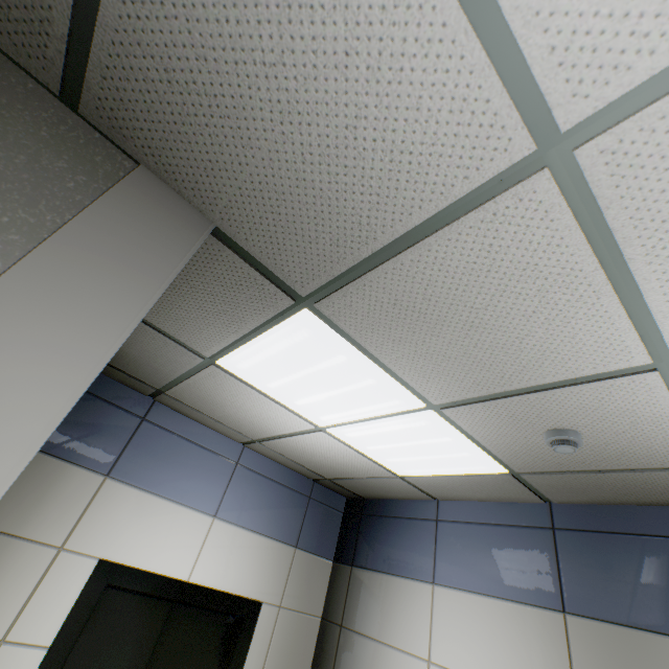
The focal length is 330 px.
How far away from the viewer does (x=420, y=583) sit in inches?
117

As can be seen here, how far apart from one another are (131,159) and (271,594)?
3730mm

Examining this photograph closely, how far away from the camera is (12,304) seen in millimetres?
792

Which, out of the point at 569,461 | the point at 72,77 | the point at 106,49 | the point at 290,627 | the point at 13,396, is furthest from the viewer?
the point at 290,627

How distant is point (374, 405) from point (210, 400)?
55.7 inches

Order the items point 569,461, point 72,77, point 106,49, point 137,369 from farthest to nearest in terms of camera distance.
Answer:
point 137,369, point 569,461, point 72,77, point 106,49

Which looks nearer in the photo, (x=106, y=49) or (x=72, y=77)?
(x=106, y=49)

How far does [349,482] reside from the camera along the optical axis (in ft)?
11.8

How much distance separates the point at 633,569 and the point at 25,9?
12.3 ft

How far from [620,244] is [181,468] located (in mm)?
3370

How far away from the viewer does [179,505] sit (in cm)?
293

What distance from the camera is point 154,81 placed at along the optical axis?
92 centimetres

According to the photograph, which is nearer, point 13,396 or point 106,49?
point 13,396

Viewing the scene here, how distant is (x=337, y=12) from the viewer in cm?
72

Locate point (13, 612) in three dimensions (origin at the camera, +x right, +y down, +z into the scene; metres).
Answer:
(-2.05, 1.77, 2.13)

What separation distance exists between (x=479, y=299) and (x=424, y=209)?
1.37 ft

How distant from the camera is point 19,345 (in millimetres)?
778

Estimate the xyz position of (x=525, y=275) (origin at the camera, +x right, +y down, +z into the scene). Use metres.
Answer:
(0.63, -0.19, 1.10)

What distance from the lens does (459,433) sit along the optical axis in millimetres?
2096

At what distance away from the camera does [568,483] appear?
2.27m

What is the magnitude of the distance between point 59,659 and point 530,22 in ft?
12.5

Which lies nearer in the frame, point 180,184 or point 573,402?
point 180,184

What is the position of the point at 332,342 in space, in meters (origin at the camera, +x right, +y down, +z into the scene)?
(-0.01, 0.04, 1.67)
